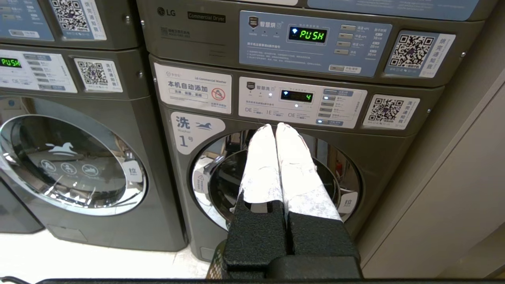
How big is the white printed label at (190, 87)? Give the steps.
Real size: about 18.4 cm
Opposite edges: (157, 82), (231, 94)
Apparent size = sqrt((231 - 157)^2 + (94 - 82)^2) = 75 px
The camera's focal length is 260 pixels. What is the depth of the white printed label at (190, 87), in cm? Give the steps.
Depth = focal length * real size / apparent size = 260 * 18.4 / 75 = 63.8 cm
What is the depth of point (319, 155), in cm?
69.9
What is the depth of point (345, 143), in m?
0.658
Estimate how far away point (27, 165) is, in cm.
90.8
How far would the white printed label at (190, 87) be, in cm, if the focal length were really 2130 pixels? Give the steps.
Depth = focal length * real size / apparent size = 2130 * 18.4 / 75 = 522.6 cm
